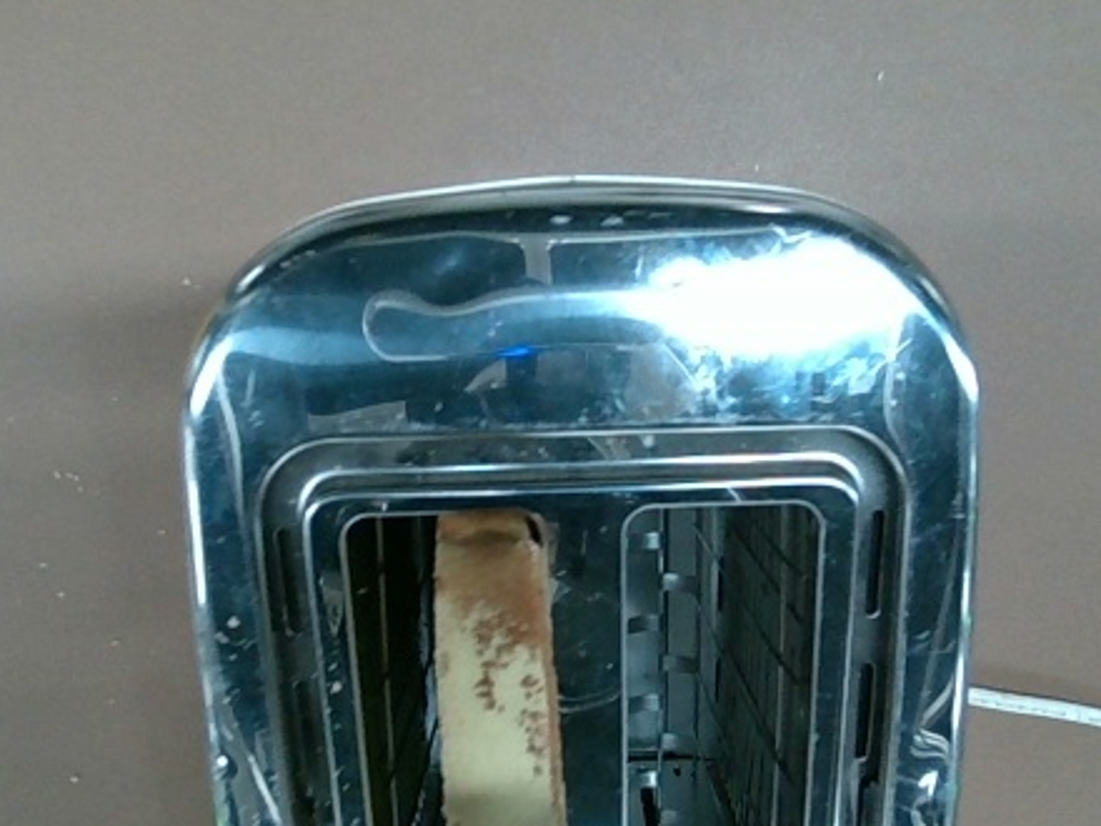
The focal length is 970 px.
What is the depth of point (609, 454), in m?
0.17
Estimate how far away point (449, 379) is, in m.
0.17
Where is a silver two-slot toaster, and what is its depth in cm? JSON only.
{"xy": [714, 379], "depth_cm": 16.8}
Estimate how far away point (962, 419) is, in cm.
17.2
